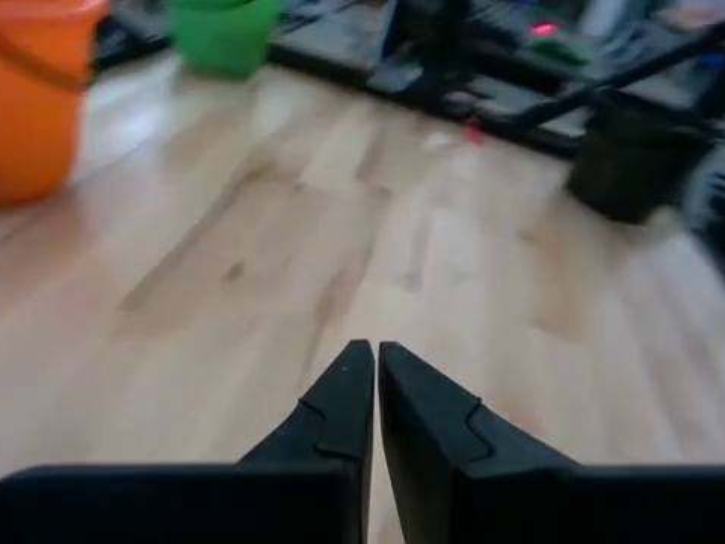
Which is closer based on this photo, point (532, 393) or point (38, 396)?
point (38, 396)

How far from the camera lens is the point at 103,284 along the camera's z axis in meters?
0.290

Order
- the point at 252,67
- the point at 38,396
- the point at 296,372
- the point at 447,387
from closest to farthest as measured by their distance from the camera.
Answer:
the point at 447,387
the point at 38,396
the point at 296,372
the point at 252,67

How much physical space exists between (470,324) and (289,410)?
15.4cm

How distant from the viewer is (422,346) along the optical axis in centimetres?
32.2

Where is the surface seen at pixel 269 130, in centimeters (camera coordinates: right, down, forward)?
(-10.2, -15.4, 52.9)

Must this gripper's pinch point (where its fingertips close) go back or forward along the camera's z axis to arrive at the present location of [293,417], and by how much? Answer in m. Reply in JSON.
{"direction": "back", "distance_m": 0.040}

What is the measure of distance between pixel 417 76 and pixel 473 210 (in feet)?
1.143

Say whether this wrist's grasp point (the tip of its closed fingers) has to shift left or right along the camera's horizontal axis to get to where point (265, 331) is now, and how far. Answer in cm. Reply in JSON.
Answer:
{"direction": "left", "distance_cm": 6.3}

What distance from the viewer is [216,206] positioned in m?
0.389

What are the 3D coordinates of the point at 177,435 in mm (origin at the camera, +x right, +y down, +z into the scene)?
(-89, 79, 228)

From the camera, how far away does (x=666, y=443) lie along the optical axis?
31.0 cm

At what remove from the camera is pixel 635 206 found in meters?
0.601

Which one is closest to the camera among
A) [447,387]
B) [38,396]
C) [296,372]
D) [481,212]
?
[447,387]

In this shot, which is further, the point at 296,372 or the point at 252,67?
the point at 252,67

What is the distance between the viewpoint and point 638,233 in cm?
57.0

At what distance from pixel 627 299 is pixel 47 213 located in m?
0.468

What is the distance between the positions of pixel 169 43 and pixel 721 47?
0.730m

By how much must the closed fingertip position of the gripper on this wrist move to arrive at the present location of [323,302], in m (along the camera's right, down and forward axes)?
(-0.030, 0.001, 0.221)

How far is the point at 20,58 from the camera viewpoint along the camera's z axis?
25.7cm

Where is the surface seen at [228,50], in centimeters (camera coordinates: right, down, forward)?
(-16.7, -27.6, 60.0)

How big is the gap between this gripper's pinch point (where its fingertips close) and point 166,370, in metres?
0.183

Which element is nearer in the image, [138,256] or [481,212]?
[138,256]

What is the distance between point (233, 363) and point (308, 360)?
0.044 m

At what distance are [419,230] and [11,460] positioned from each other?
0.335 metres

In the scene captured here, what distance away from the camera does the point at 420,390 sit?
0.265ft

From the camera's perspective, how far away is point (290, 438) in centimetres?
6.3
